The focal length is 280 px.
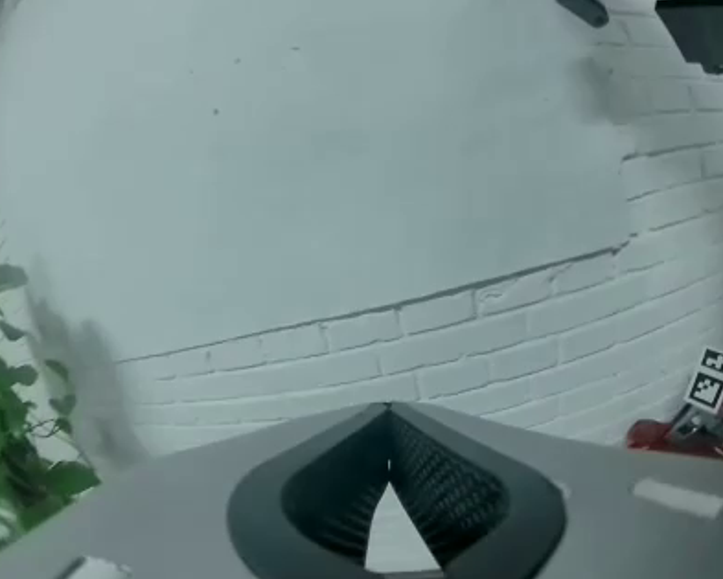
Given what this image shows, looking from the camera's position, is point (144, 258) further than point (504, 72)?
Yes

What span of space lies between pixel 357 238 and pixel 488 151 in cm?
22.4

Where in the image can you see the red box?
(692,438)

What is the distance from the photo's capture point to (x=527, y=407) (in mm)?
419

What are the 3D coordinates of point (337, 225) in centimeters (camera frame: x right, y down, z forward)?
(-3.6, -9.4, 40.0)

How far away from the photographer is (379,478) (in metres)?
0.10

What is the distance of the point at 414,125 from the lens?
34.4cm

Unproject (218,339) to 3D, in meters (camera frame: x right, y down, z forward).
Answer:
(-0.267, 0.093, 0.495)

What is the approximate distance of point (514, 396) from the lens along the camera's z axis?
0.42m

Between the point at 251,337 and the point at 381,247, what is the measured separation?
28.0 cm

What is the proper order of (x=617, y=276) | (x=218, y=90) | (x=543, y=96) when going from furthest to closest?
(x=218, y=90)
(x=617, y=276)
(x=543, y=96)

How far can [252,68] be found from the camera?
36.2 centimetres

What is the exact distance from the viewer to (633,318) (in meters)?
0.34

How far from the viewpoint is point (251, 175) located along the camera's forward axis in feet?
1.33

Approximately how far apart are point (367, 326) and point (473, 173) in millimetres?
277

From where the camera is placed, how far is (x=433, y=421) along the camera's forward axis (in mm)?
89

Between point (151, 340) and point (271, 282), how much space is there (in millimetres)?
347
